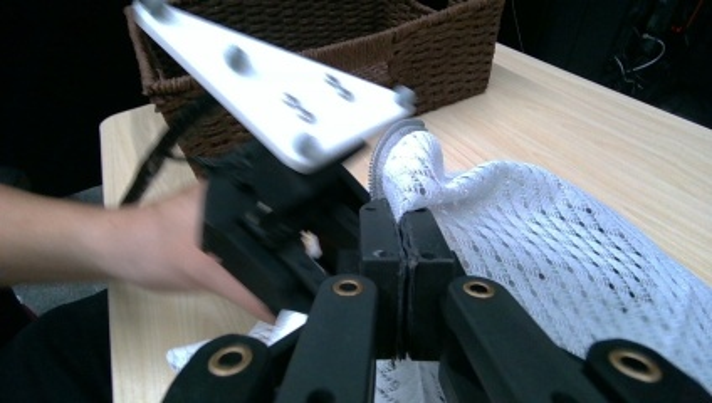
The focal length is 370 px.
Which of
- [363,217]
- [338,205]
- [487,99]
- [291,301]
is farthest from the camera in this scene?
[487,99]

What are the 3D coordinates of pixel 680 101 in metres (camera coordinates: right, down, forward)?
(1.198, -0.367, 1.335)

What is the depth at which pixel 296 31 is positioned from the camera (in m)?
0.56

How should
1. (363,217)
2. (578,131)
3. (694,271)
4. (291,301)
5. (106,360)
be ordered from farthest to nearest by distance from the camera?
(578,131)
(106,360)
(694,271)
(291,301)
(363,217)

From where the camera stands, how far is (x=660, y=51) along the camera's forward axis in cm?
125.4

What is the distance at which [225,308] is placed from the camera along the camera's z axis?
0.28 m

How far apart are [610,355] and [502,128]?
404 mm

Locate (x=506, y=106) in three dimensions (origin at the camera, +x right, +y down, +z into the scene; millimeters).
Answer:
(187, -118, 452)

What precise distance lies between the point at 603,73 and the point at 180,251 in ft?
5.20

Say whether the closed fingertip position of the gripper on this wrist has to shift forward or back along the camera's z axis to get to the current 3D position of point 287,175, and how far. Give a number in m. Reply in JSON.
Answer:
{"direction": "forward", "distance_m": 0.045}

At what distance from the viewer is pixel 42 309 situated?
1.07 m

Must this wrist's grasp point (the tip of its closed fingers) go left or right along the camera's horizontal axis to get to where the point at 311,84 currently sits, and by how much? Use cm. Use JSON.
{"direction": "left", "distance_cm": 2.5}

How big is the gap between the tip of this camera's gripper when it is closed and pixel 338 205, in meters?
0.07

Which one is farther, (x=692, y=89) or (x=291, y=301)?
(x=692, y=89)

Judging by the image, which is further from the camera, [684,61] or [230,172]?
[684,61]

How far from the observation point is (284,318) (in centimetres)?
14.0

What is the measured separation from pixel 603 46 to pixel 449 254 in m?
1.58

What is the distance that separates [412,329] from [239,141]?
0.33m

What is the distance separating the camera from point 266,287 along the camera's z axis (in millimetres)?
144

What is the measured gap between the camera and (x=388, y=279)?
2.99 inches

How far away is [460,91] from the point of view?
45.6 centimetres

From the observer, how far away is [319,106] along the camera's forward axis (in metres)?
0.13

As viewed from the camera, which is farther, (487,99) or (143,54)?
(487,99)

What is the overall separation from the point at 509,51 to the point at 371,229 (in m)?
0.58

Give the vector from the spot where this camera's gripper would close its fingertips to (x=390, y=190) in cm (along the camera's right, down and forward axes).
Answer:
(0.2, -1.0, 0.6)

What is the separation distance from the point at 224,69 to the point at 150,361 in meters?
0.23

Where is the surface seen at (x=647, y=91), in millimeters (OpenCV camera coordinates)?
(1083, -407, 1344)
